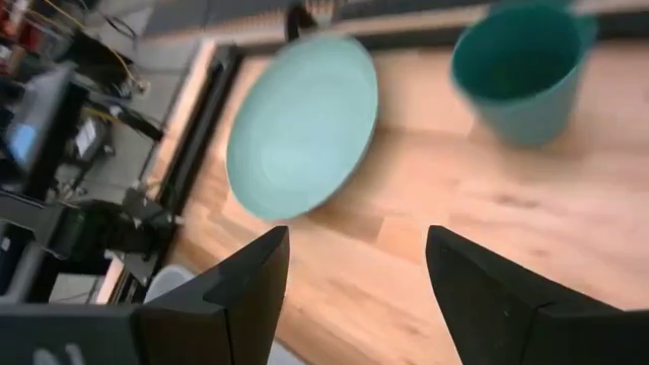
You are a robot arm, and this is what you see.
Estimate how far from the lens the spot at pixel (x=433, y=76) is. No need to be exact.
35cm
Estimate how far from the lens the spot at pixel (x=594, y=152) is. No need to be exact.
25cm
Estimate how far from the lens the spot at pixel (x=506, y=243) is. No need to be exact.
27cm
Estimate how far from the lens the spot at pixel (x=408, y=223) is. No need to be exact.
32cm
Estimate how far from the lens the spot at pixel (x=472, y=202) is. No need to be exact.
29cm
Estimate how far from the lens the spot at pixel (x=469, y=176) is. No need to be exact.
30cm
